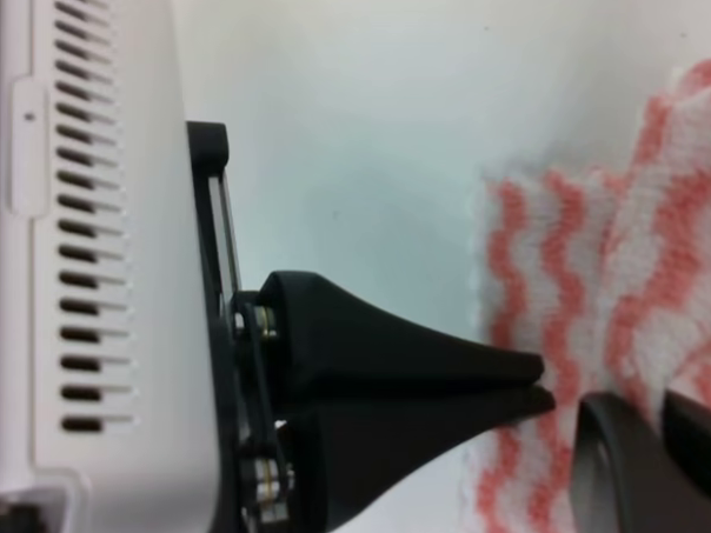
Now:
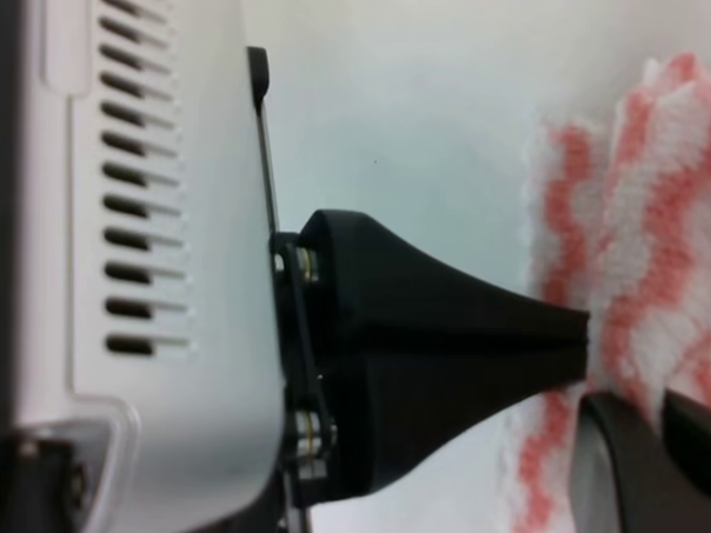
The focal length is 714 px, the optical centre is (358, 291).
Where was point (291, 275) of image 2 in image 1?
[250, 332]
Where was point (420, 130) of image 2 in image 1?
[376, 185]
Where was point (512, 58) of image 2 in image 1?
[456, 119]
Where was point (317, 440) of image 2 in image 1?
[275, 485]
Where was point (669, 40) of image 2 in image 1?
[593, 103]
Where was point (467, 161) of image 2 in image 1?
[419, 214]
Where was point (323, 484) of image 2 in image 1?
[284, 525]
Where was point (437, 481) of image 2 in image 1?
[402, 516]
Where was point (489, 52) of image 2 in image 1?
[434, 114]
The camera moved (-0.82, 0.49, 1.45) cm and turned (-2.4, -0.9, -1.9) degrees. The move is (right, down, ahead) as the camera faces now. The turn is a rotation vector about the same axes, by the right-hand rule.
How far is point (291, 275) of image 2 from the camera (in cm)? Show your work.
In image 1: (250, 332)
Lens distortion: small
Without the rotation = (250, 332) rotated by (2.4, 0.9, 1.9) degrees = (261, 299)
Shift in x = 261 - 291 = -30 px
Pixels from centre = 261 - 358 = -97 px
Depth = (focal length · move right - pixels from centre · move ahead) / shift = (714 · (-0.82) - (-97) · 1.45) / (-30) = (-585.48 - (-140.65)) / (-30) = -444.83 / (-30) = 14.8 cm
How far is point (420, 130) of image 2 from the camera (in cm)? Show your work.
In image 1: (376, 185)
Lens distortion: small
Without the rotation = (376, 185) rotated by (2.4, 0.9, 1.9) degrees = (391, 155)
Shift in x = 391 - 420 = -29 px
Pixels from centre = 391 - 358 = 33 px
Depth = (focal length · move right - pixels from centre · move ahead) / shift = (714 · (-0.82) - 33 · 1.45) / (-29) = (-585.48 - 47.85) / (-29) = -633.33 / (-29) = 21.8 cm
